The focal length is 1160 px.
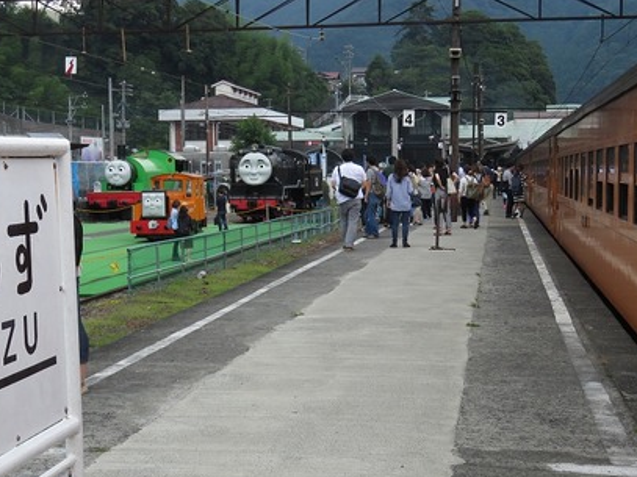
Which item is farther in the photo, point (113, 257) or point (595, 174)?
point (113, 257)

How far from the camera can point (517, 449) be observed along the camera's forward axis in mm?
7336

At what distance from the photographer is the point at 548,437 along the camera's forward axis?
7.69 meters

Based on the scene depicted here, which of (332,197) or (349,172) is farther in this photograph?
(332,197)

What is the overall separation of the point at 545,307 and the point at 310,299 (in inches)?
118

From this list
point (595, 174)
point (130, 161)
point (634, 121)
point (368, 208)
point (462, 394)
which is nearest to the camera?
point (462, 394)

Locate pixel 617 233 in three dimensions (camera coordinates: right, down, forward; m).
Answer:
(3.28, -0.05, 12.88)

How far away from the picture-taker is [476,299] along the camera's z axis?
15.2 metres

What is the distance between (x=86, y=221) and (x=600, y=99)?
33500mm

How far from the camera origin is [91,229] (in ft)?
136

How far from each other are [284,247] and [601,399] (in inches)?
616

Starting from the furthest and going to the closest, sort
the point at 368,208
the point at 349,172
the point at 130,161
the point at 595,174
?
1. the point at 130,161
2. the point at 368,208
3. the point at 349,172
4. the point at 595,174

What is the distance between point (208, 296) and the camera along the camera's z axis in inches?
632

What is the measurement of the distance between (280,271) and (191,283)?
2.50m

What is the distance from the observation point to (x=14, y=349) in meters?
2.73

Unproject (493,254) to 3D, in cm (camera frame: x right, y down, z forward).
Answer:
(347, 31, 2318)

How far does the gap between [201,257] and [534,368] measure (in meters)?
9.29

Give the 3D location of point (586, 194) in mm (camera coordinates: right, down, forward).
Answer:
(4050, -663, 17771)

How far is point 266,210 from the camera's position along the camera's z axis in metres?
40.1

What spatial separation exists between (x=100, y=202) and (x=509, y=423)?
3791 centimetres

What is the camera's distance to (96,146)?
56.8 metres

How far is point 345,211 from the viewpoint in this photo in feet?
76.6

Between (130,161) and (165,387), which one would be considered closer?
(165,387)
